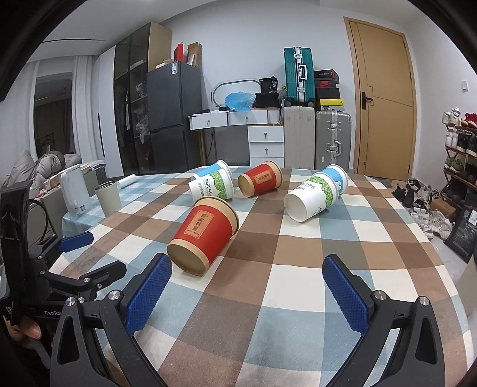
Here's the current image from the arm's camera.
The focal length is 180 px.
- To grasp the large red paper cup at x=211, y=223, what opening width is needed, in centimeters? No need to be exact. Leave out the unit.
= 6
